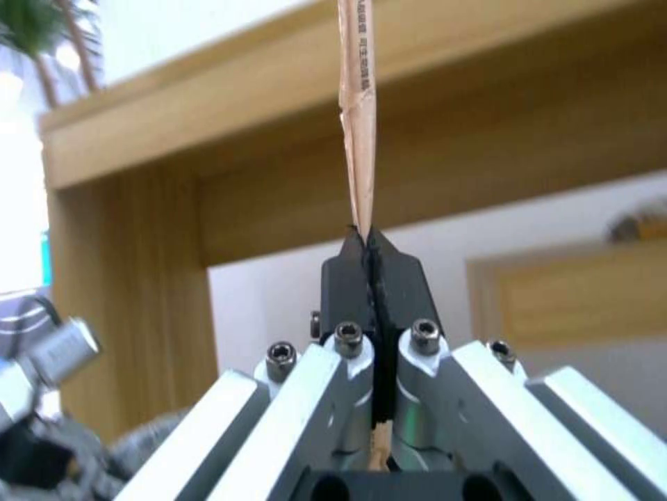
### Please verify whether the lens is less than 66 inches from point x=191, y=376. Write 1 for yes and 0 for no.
1

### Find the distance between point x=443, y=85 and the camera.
Approximately 19.3 inches.

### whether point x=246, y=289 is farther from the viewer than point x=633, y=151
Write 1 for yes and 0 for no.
1

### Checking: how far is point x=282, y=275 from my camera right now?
43.7 inches or so.

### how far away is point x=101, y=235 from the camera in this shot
The depth is 24.8 inches.

